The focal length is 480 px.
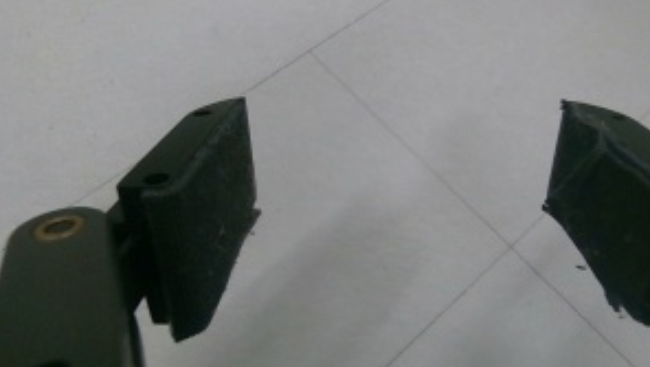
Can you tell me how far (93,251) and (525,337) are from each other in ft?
0.338

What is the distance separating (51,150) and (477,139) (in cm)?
13.2

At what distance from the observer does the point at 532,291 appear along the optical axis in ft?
0.411

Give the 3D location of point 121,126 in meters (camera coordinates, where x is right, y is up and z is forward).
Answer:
(-0.064, 0.018, 0.157)

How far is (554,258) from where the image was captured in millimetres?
129

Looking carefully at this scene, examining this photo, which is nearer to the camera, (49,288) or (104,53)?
(49,288)

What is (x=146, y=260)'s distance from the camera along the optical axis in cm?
8.1

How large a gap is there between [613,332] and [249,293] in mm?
98

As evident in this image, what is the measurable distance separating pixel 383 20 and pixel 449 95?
0.127 ft

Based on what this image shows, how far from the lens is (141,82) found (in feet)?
0.538

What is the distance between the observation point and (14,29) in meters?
0.177

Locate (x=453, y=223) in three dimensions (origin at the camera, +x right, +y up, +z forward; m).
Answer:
(0.037, -0.011, 0.135)

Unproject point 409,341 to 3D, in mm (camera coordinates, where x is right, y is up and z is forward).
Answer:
(22, -41, 123)

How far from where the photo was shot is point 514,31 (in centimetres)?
16.3

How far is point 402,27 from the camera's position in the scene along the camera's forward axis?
0.549 ft

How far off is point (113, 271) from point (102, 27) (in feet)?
0.445

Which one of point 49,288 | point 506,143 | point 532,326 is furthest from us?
point 506,143

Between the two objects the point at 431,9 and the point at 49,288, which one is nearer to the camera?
the point at 49,288

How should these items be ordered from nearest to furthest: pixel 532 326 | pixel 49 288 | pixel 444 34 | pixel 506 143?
pixel 49 288 < pixel 532 326 < pixel 506 143 < pixel 444 34

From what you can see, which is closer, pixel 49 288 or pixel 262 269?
pixel 49 288

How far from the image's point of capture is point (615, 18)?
16.3cm

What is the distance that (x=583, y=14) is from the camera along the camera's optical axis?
16.5cm
